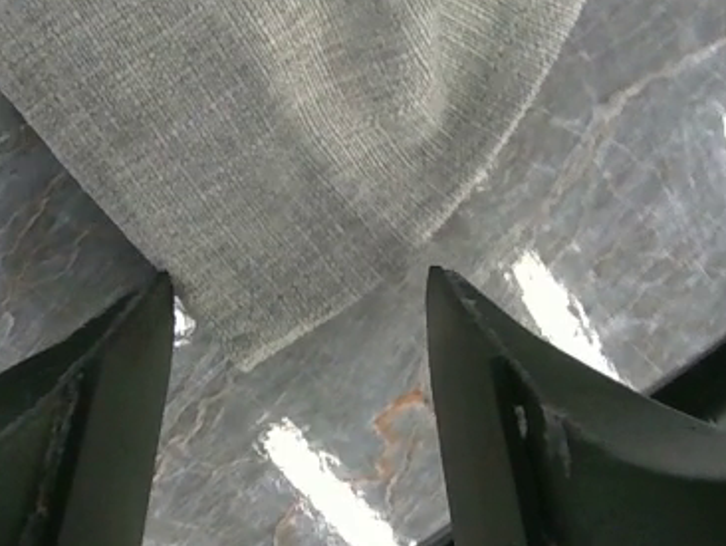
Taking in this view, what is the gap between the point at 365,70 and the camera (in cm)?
13.8

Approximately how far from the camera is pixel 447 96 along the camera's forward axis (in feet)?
0.475

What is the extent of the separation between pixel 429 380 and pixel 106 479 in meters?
0.092

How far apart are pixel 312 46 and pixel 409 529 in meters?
0.123

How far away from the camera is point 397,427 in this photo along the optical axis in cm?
18.4

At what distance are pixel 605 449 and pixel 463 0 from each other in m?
0.093

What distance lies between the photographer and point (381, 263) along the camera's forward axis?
15.8 cm

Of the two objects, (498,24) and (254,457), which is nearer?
(498,24)

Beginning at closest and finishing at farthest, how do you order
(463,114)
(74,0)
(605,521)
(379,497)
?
(605,521) → (74,0) → (463,114) → (379,497)

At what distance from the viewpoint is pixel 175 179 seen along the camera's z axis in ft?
0.453

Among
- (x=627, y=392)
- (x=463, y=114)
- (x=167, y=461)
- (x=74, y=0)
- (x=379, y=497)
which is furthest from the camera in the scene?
(x=379, y=497)

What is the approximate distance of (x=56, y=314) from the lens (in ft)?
0.481

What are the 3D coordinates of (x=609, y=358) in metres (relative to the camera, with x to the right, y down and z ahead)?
(0.059, 0.020, 0.194)

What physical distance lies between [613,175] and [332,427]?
8.3 centimetres

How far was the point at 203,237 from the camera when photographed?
144 millimetres

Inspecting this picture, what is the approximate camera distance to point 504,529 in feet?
0.317

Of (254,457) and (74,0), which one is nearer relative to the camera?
(74,0)

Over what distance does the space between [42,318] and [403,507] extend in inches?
3.88

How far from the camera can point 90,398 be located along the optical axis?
0.308ft

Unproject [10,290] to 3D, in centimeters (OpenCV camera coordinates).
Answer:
(-6.6, 0.3, 14.2)

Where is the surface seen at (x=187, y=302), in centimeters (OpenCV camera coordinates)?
(-3.4, 0.6, 15.0)

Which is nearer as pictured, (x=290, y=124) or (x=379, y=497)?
(x=290, y=124)

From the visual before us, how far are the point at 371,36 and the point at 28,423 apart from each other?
0.088 meters
